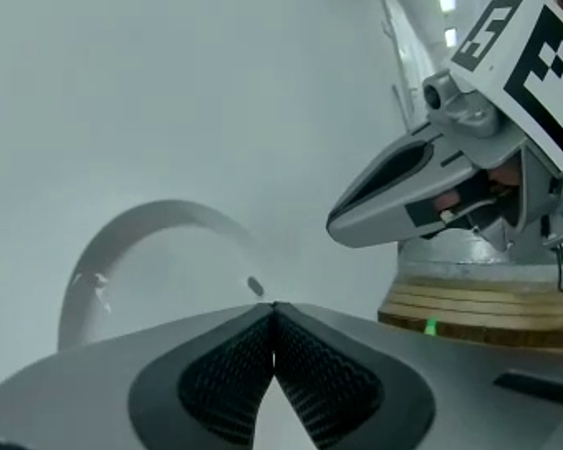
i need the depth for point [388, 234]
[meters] 0.154 m
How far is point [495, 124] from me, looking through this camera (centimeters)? 10.0 cm
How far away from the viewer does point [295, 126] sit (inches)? 24.5 in
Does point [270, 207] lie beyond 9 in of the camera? yep
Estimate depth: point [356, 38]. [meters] 0.997 m
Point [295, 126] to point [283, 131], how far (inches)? 2.2 in
